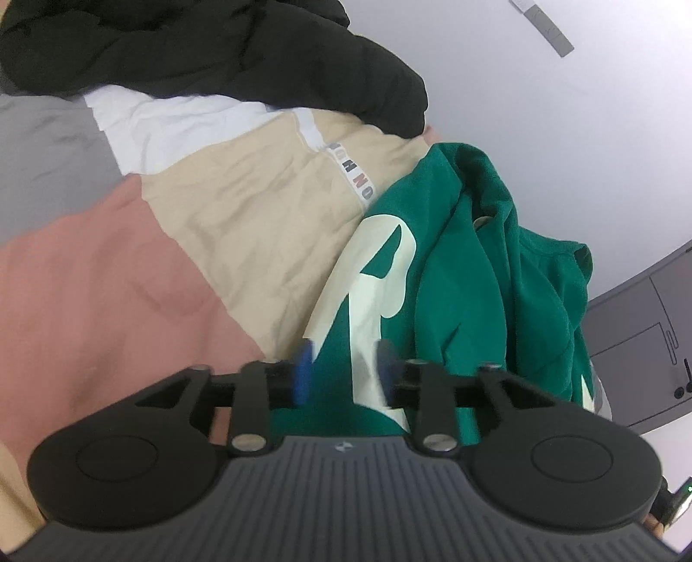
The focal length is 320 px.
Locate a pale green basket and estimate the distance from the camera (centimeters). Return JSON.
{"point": null, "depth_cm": null}
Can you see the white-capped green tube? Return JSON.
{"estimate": false}
Give a pixel on the black garment, and its distance along the optical axis in centimeters. Return JSON.
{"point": [216, 48], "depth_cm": 21}
